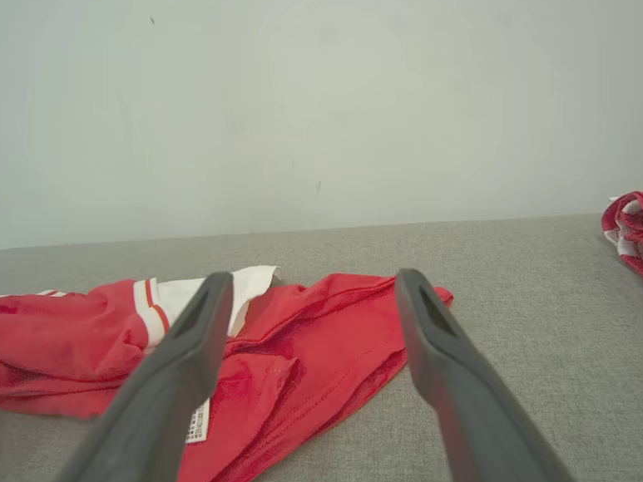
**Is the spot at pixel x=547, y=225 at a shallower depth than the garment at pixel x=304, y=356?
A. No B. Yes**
A

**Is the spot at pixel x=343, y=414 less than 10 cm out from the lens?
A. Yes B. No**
B

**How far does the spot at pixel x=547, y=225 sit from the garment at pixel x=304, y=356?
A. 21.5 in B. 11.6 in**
B

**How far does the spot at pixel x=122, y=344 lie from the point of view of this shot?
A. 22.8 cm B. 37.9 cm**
A

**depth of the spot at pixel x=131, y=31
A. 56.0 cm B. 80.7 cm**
A

